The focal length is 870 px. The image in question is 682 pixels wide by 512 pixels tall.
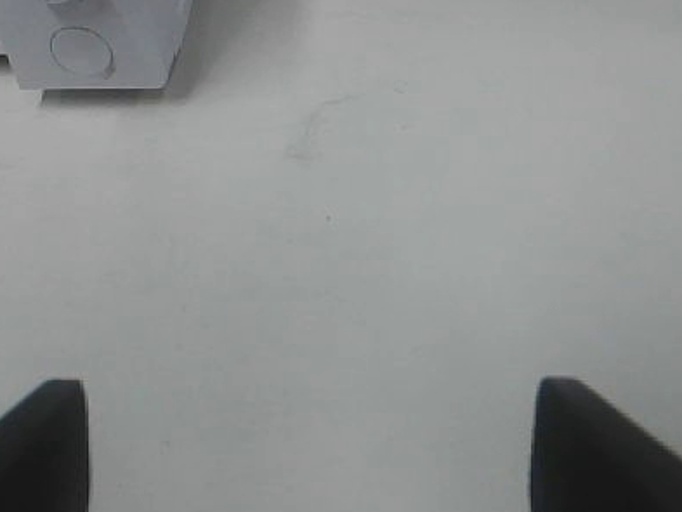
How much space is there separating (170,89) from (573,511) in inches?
18.91

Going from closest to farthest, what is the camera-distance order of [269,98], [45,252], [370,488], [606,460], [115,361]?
[606,460] → [370,488] → [115,361] → [45,252] → [269,98]

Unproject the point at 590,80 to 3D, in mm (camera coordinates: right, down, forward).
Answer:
(156, -110, 544)

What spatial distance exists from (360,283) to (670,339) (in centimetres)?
15.0

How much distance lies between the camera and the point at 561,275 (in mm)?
447

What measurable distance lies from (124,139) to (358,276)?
0.581 feet

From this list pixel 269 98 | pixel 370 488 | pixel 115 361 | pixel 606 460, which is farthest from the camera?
pixel 269 98

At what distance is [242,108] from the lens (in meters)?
0.534

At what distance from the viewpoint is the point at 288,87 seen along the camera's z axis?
1.793 feet

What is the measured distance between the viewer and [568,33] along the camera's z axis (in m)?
0.575

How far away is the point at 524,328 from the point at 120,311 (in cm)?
20.1

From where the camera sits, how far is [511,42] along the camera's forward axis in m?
0.569

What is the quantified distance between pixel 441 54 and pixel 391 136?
84mm

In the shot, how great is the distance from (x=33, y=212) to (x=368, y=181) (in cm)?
19.0

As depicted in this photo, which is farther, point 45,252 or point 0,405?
point 45,252

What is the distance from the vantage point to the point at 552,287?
0.442 meters

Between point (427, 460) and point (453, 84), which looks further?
point (453, 84)

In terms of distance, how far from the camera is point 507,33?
57.6 cm

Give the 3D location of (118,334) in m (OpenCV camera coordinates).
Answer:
(-0.111, 0.039, 0.430)

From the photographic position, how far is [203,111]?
53.3cm

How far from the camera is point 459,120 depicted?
52.3cm

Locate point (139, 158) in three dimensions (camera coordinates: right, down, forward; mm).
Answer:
(-120, -58, 508)
